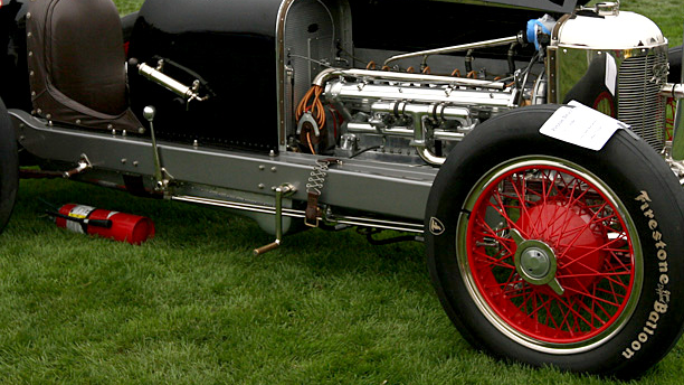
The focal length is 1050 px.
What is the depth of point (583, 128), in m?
3.12
